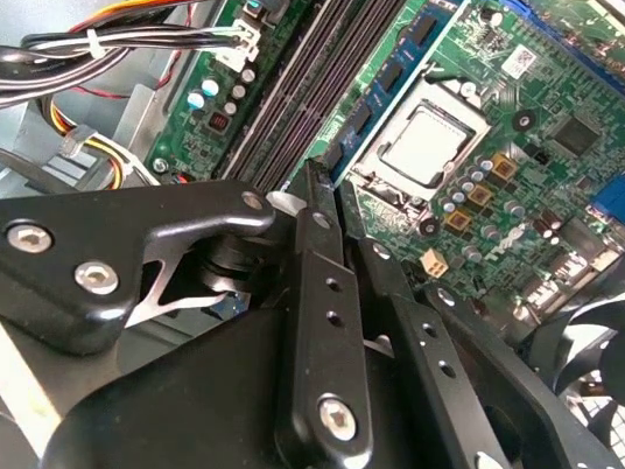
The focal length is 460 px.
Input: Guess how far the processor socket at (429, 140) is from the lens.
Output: 236 mm
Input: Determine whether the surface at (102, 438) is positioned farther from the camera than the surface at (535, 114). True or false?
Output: false
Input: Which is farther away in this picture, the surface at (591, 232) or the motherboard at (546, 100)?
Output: the surface at (591, 232)
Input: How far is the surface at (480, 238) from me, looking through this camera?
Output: 276 mm
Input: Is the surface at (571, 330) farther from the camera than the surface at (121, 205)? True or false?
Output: true
